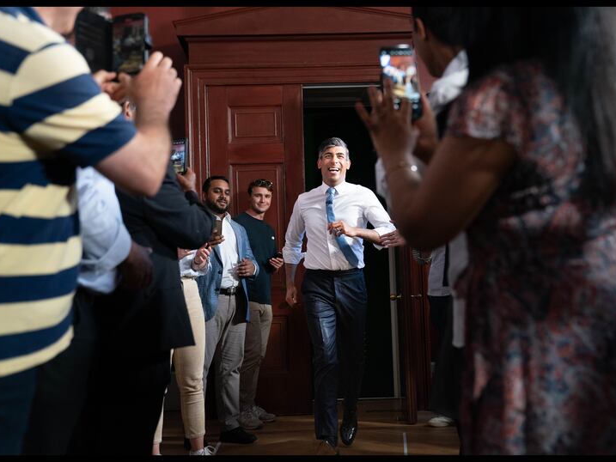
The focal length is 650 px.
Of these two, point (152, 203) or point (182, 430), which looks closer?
point (152, 203)

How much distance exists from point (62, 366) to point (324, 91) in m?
3.60

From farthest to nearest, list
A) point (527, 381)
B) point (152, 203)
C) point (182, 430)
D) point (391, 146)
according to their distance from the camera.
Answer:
point (182, 430), point (152, 203), point (391, 146), point (527, 381)

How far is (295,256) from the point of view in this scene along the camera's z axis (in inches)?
161

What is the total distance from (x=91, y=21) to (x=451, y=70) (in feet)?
2.36

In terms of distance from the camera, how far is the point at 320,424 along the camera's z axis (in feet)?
11.0

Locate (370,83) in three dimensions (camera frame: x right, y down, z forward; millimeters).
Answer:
(427, -1002, 4383)

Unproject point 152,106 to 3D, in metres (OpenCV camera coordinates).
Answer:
(-0.29, -0.23, 1.21)

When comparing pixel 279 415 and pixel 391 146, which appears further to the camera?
pixel 279 415

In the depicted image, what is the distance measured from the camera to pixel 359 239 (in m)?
3.81

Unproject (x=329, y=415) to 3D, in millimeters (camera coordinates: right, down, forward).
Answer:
(111, 954, 3342)

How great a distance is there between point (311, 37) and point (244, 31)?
0.45 meters

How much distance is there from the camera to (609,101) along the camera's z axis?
1019mm

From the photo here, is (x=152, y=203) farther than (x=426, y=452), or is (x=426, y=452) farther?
(x=426, y=452)

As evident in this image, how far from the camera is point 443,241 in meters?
1.05

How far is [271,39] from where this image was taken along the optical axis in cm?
438

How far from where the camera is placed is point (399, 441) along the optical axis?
3605 millimetres

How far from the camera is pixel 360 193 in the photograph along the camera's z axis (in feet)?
13.0

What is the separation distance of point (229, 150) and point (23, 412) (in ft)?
11.3

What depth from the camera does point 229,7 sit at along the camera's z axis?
4.45 meters

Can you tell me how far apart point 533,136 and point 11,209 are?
2.70 feet

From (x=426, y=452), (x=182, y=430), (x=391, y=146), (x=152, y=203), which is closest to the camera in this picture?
(x=391, y=146)

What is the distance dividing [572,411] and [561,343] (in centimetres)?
10
